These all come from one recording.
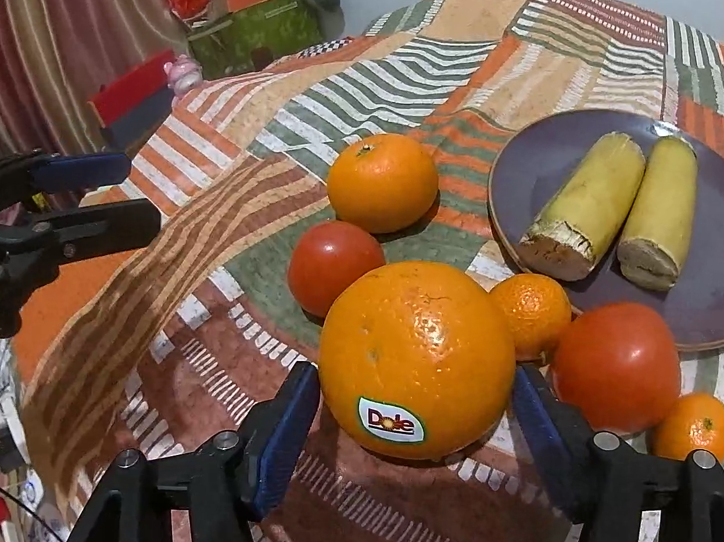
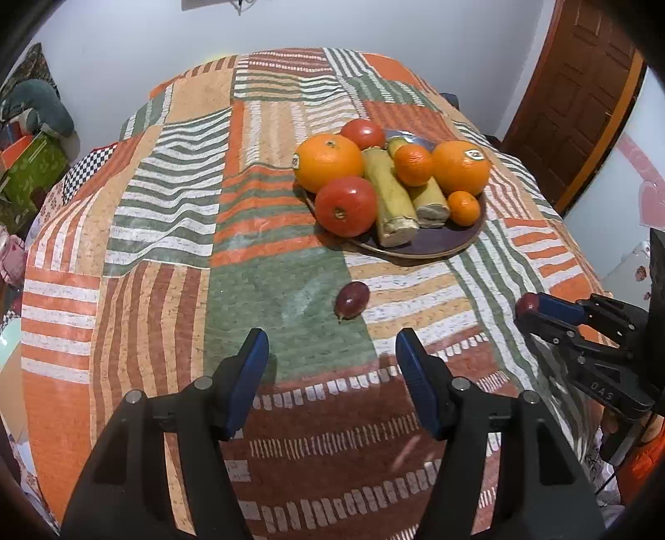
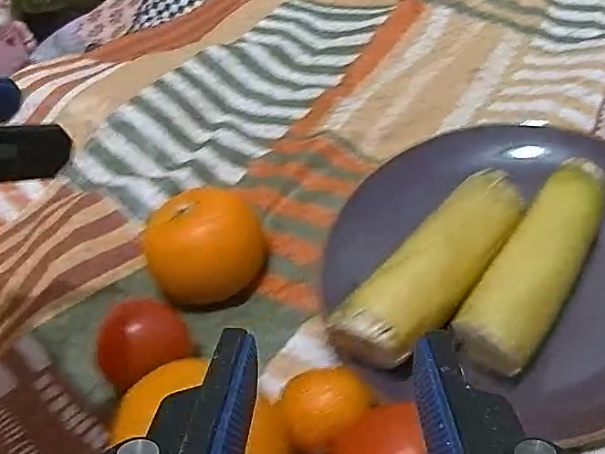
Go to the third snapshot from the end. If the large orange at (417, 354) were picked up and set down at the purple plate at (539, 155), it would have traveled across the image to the right.
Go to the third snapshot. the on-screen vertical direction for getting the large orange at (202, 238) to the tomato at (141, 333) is down
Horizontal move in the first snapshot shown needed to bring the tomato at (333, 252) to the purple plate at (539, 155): right.
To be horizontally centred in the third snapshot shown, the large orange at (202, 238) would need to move right.
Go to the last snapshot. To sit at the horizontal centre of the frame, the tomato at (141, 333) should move right.
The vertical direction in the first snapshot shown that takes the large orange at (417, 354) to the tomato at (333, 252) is up.
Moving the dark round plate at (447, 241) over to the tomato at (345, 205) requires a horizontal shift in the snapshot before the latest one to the left.
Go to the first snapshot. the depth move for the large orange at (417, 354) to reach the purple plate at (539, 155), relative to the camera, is farther
